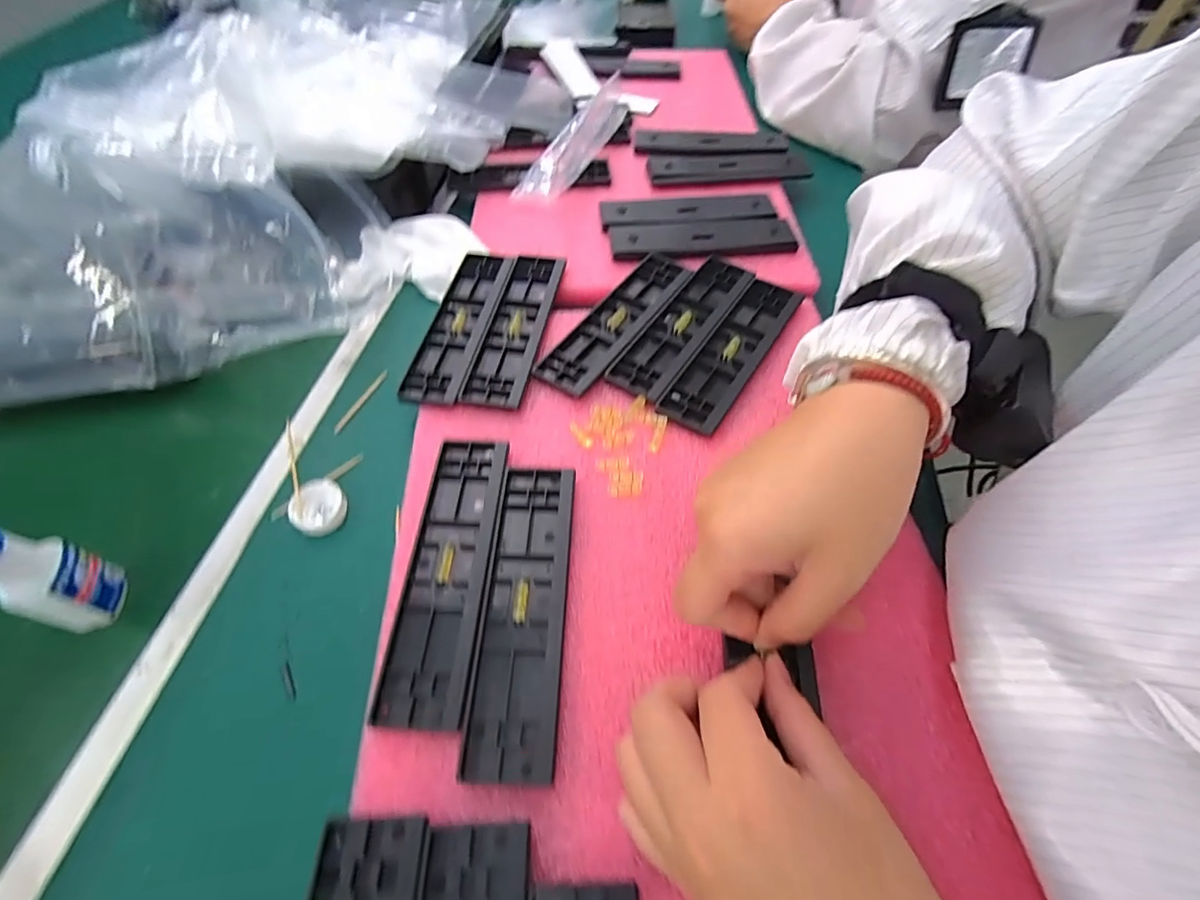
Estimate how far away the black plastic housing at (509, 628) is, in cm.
26.2
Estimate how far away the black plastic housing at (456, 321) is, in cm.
38.2
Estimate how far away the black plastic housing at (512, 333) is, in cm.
37.9
